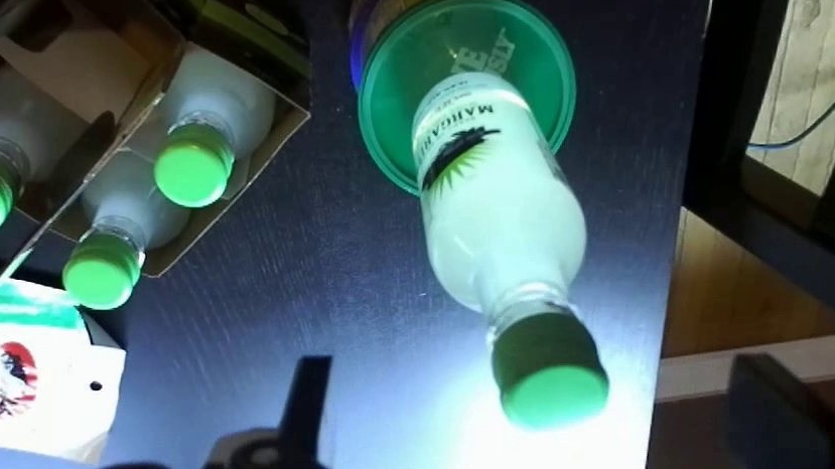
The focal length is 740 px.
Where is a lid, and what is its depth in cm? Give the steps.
Location: (549, 373)
Edge pixels: (530, 317), (565, 424)
Size in pixels = sqrt((565 - 530)^2 + (424 - 317)^2) = 113 px
True size ≈ 2.7 cm
Distance from the camera = focal length * true size / size in pixels = 740 * 2.7 / 113 = 17.7 cm
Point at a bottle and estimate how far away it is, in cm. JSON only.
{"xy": [21, 127], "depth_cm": 29.2}
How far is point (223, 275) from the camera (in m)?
0.48
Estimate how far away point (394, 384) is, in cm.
54.2
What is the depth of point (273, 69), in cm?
31.7
